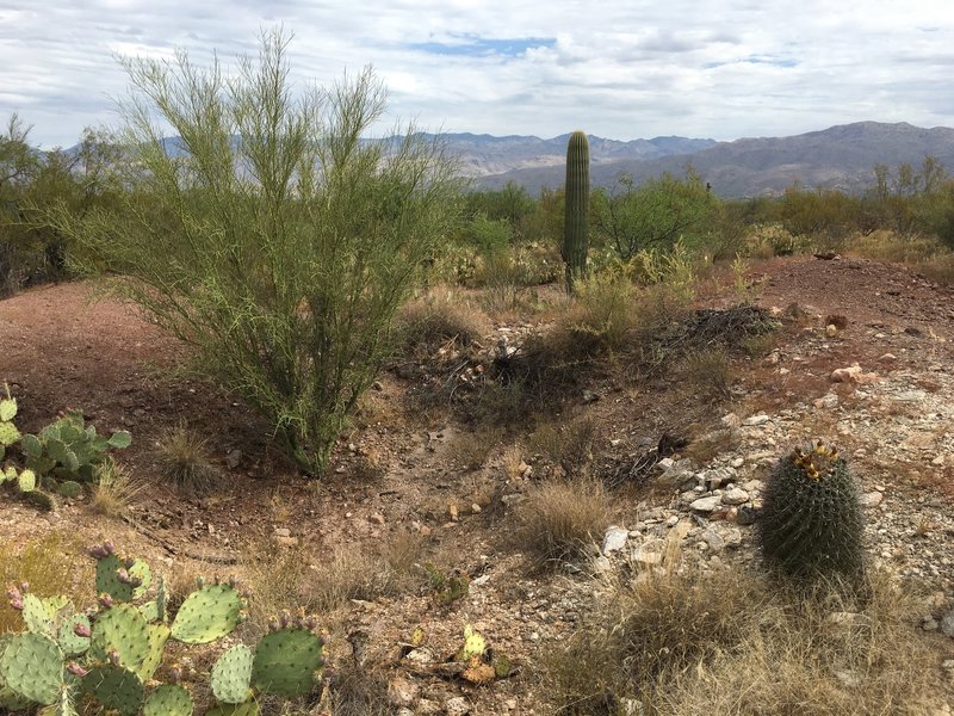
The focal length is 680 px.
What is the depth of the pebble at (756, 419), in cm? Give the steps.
Edge pixels: (742, 424), (769, 417)
Real span ≈ 23.7 cm
Span in the image = √((769 - 742)² + (424 - 417)²) = 28 px
Distance = focal length · real span / span in the image = 680 · 23.7 / 28 = 575.6 cm
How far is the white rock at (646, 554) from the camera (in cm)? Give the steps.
Edge pixels: (630, 552), (662, 559)
Real span ≈ 19.5 cm
Span in the image = √((662 - 630)² + (559 - 552)²) = 33 px
Distance = focal length · real span / span in the image = 680 · 19.5 / 33 = 401.8 cm
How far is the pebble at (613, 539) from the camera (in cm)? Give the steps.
Edge pixels: (610, 526), (610, 554)
Real span ≈ 19.0 cm
Span in the image = 554 - 526 = 28 px
Distance = focal length · real span / span in the image = 680 · 19.0 / 28 = 461.4 cm
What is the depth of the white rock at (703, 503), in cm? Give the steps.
Edge pixels: (689, 507), (720, 502)
Real span ≈ 22.1 cm
Span in the image = √((720 - 689)² + (507 - 502)²) = 31 px
Distance = focal length · real span / span in the image = 680 · 22.1 / 31 = 484.8 cm
